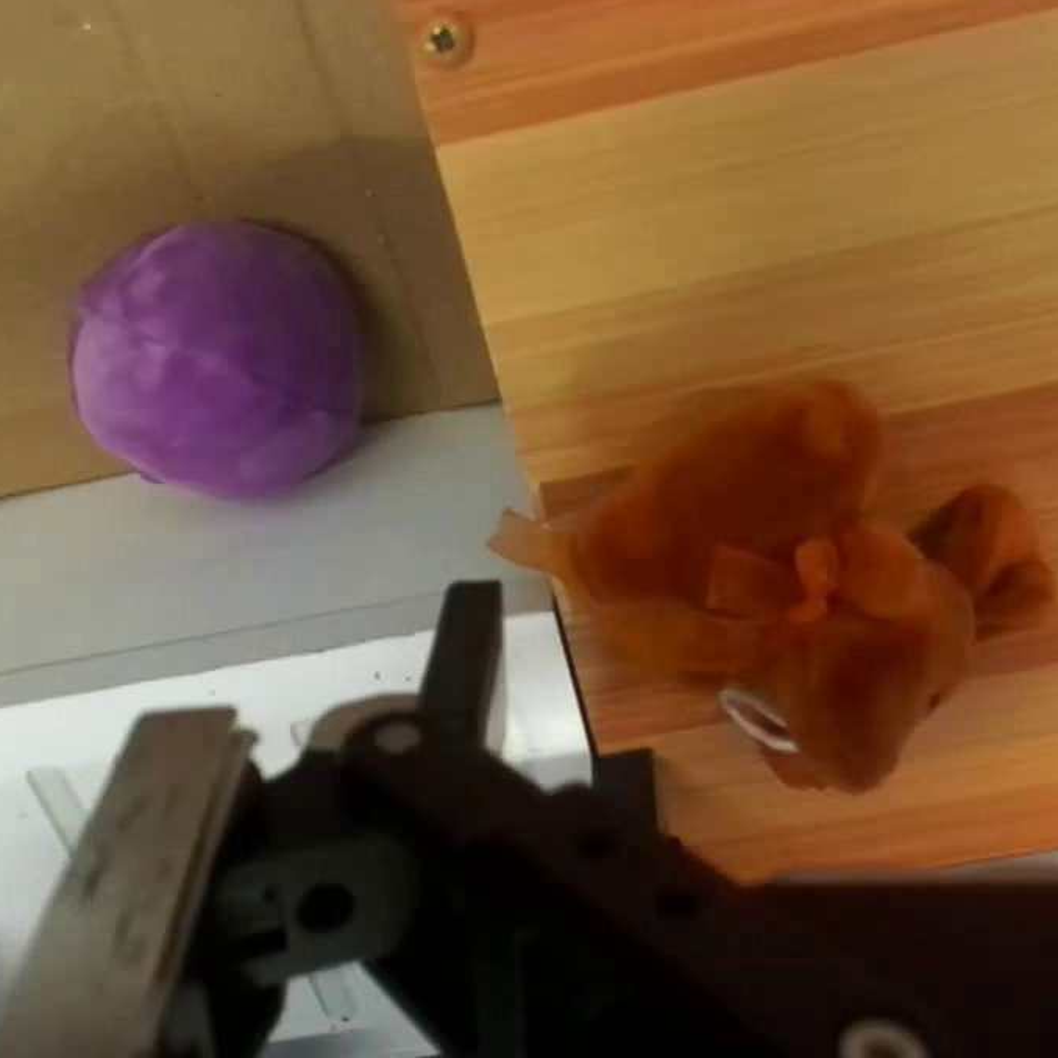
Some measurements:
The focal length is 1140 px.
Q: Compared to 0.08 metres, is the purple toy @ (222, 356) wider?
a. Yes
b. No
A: b. No
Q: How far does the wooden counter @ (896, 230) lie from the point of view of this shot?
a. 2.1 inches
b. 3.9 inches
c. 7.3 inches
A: c. 7.3 inches
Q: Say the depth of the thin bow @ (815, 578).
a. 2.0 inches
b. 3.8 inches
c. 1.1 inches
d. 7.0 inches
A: d. 7.0 inches
